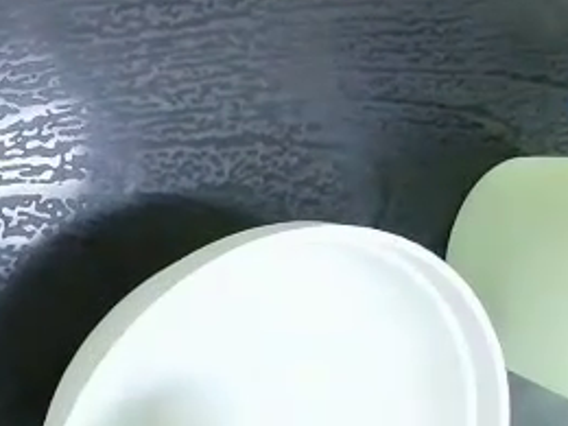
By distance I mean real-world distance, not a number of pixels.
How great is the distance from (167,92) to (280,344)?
66mm

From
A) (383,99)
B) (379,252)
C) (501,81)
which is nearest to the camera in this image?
(379,252)

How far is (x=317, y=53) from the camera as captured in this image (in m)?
0.211

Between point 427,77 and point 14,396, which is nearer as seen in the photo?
point 14,396

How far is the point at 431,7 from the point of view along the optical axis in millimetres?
231

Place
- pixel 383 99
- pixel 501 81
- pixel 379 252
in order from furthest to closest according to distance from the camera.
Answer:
pixel 501 81, pixel 383 99, pixel 379 252

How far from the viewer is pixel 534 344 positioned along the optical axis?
8.28 inches

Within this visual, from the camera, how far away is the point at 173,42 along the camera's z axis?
18.9 cm

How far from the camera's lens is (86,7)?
0.177 m

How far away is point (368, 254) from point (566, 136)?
13.2 cm

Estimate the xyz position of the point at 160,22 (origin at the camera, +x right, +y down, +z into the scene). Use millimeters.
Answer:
(-29, -46, 187)

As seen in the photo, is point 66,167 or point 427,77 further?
point 427,77

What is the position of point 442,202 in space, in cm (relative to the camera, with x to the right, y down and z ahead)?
(4.8, -0.4, 23.8)

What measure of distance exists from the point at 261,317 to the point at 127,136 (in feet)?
0.174

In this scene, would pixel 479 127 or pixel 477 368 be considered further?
pixel 479 127

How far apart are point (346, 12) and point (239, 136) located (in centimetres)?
4.8

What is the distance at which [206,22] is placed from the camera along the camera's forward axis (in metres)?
0.193

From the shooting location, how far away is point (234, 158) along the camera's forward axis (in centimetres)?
20.0

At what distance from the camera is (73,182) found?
179 millimetres

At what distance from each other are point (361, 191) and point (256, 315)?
0.060 meters

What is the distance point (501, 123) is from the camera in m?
0.249

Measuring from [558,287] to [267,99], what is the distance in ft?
0.294

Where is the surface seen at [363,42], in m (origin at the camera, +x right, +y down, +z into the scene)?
(0.023, -0.047, 0.218)
